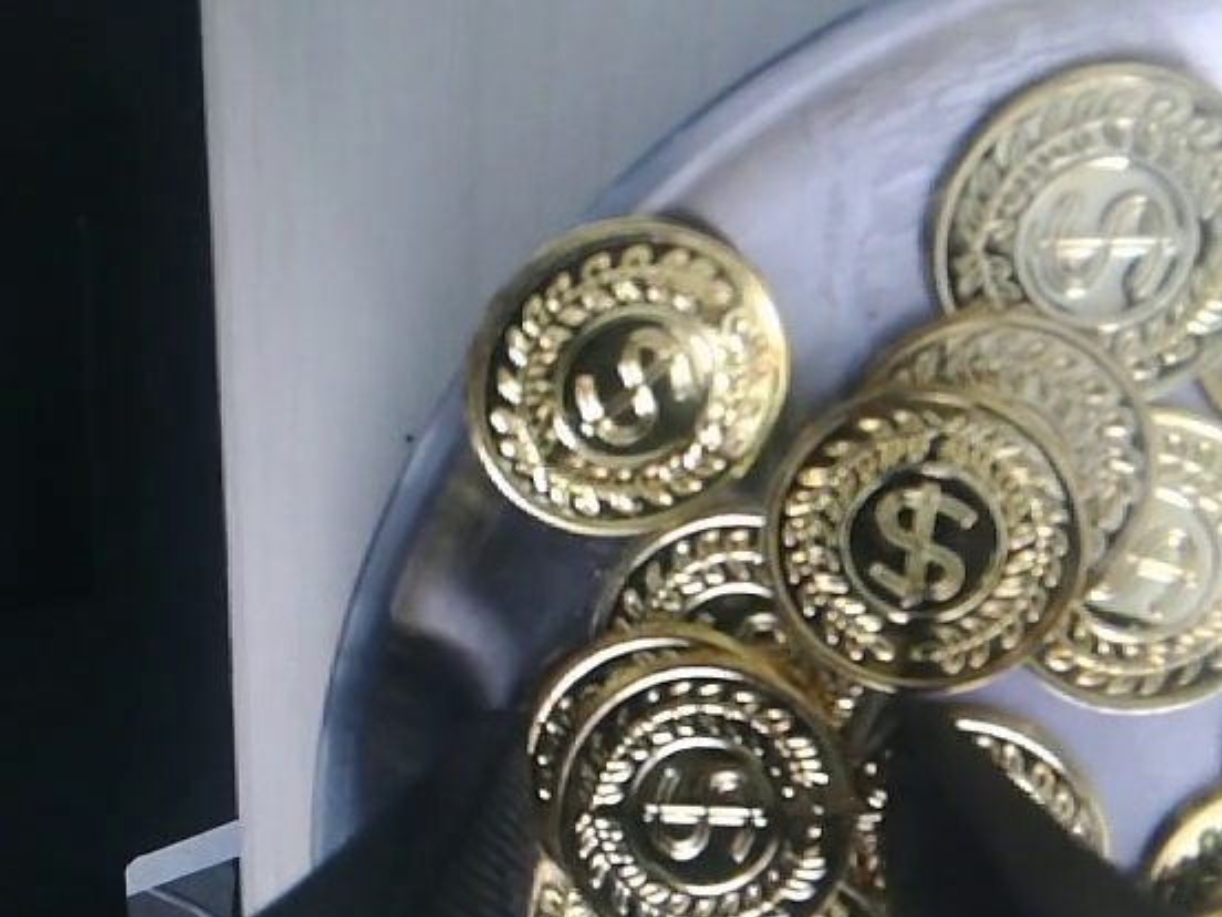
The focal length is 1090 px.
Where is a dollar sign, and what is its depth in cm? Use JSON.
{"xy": [933, 577], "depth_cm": 12.0}
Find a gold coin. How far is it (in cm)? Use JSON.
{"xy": [627, 364], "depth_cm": 11.3}
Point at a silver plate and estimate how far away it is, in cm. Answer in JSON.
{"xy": [813, 165], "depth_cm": 11.2}
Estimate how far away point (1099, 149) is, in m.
0.111
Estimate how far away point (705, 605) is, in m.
0.125
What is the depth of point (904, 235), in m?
0.117
